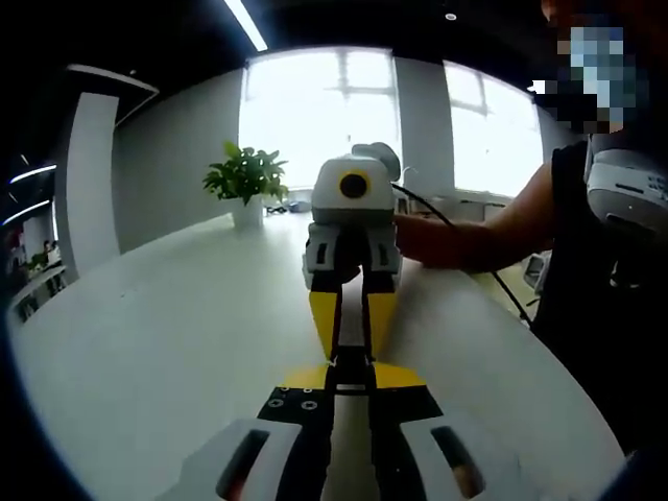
Query: Quick sanity check: the spot at pixel (281, 227) more than 1400 millimetres out from the camera?
Result: no
Query: So how far is the spot at pixel (429, 326) from the spot at pixel (249, 404), in millimeters?
Result: 182
Query: the depth at the spot at pixel (204, 349), in millimeters?
Result: 177
